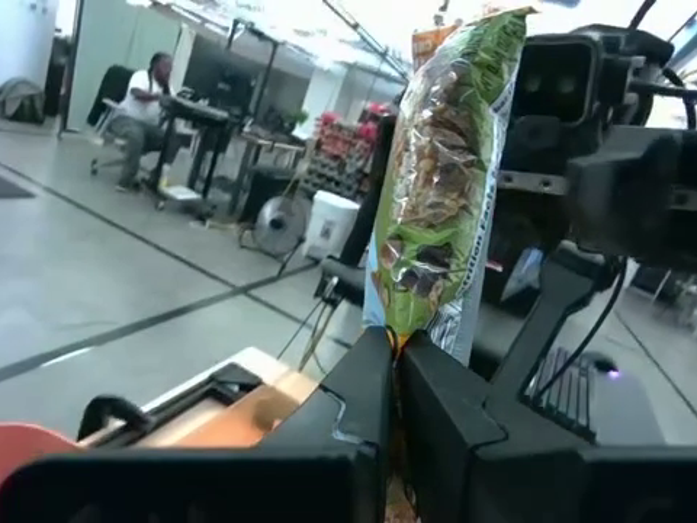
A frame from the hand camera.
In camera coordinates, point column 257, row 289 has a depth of 3.28 meters.
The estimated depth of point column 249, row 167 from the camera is 4.12 meters.
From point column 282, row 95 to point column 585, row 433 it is 4.84 meters.
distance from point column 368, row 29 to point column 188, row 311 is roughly 3.78 meters
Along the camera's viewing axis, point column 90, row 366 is 1.94 meters out.
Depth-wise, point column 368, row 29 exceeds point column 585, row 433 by 4.21 meters.
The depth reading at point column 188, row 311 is 2.66 meters.
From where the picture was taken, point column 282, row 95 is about 5.03 meters away.
